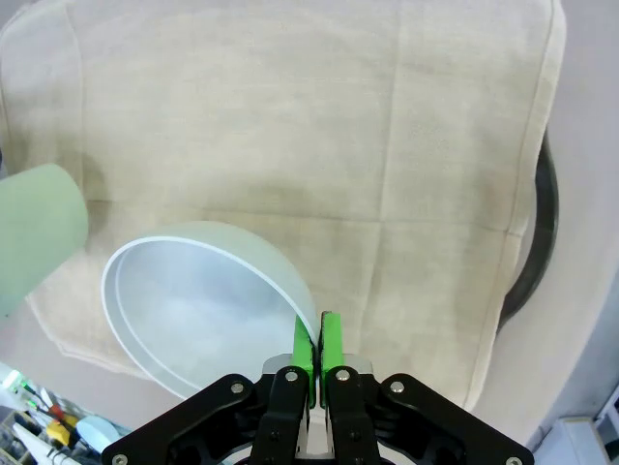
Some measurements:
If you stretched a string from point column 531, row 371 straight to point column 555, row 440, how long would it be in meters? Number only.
1.815
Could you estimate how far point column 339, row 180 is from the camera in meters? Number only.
0.194
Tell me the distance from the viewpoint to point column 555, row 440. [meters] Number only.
1.310
